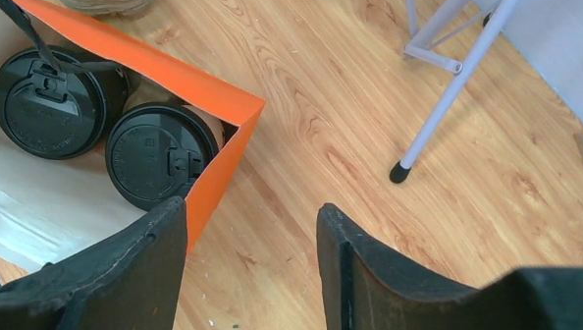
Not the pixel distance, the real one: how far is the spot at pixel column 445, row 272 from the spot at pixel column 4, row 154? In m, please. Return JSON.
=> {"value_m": 0.458}
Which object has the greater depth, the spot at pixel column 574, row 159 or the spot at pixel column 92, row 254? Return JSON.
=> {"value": "spot at pixel column 574, row 159"}
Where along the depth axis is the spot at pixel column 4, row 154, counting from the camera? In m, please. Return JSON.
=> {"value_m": 0.296}
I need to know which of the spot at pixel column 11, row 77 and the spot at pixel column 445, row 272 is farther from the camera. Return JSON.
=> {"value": "spot at pixel column 445, row 272"}
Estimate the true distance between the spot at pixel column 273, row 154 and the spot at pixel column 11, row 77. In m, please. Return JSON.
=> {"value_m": 0.272}
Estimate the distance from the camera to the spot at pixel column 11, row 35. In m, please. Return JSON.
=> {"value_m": 0.311}
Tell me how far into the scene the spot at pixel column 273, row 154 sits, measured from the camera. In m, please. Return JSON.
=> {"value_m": 0.490}
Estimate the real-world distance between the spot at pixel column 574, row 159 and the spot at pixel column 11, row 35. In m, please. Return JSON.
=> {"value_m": 0.675}
